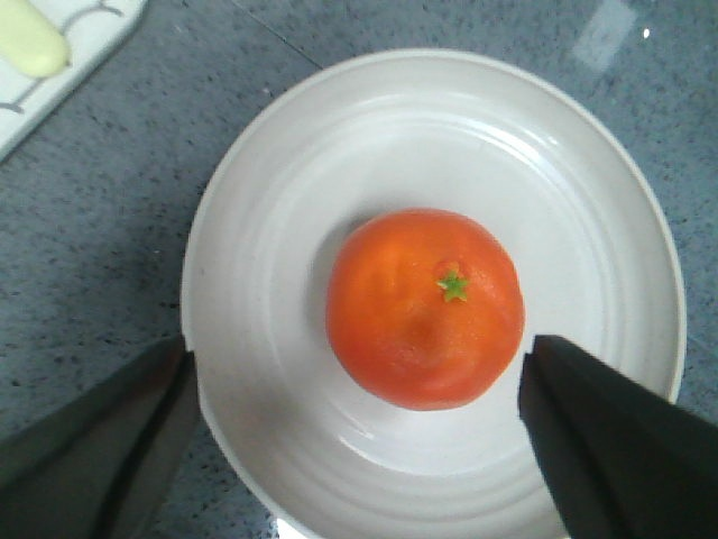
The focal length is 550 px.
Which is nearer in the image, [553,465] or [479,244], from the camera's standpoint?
[553,465]

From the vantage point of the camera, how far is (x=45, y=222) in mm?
213

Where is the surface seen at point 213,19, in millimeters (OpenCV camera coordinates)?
(-63, -97, 240)

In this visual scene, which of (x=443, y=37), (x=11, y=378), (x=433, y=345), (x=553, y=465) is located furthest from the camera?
(x=443, y=37)

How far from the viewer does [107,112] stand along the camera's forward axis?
225 mm

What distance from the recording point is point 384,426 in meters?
0.221

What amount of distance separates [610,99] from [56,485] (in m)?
0.275

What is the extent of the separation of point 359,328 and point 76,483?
0.112 meters

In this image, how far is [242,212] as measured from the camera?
213 millimetres

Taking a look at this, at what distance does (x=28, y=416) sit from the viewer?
0.201 meters

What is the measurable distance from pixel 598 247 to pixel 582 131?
51 millimetres

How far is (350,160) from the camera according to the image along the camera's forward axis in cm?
23.5

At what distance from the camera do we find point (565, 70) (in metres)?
0.267

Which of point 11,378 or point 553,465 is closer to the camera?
point 553,465

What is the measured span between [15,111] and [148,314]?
92 millimetres

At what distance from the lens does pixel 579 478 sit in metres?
0.089

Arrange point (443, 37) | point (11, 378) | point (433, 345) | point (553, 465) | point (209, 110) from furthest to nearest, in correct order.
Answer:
point (443, 37), point (209, 110), point (11, 378), point (433, 345), point (553, 465)

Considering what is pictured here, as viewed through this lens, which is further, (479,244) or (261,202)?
(261,202)

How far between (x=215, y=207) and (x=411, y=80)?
96 mm

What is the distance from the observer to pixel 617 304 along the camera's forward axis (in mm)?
240

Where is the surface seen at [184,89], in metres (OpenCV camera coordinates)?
(-0.074, -0.065, 0.232)

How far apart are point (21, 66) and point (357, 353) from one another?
0.169 meters

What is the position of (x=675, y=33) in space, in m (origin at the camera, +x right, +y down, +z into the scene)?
(0.161, -0.108, 0.283)
